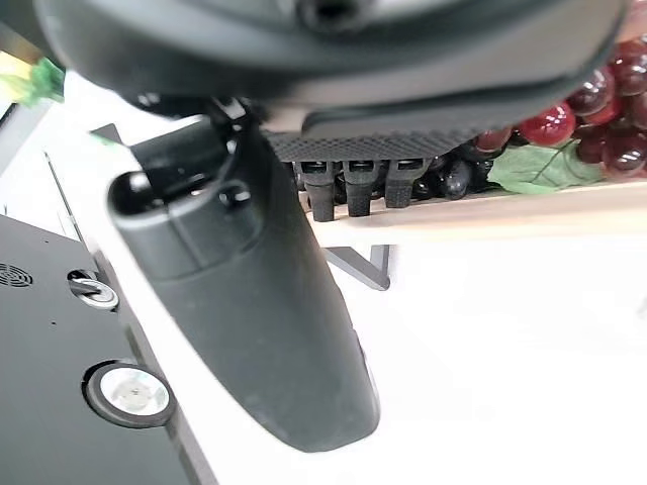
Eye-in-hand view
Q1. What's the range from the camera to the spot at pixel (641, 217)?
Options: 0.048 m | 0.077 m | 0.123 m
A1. 0.123 m

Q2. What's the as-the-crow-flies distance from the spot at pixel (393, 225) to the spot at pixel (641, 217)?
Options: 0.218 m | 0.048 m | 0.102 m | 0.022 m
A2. 0.102 m

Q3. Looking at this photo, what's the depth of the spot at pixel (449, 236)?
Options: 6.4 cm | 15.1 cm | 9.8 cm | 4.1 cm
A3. 15.1 cm

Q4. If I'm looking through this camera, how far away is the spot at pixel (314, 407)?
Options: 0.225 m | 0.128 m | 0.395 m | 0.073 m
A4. 0.073 m

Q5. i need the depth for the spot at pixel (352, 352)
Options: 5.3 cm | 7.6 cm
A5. 7.6 cm

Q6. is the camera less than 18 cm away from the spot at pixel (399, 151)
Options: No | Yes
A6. Yes

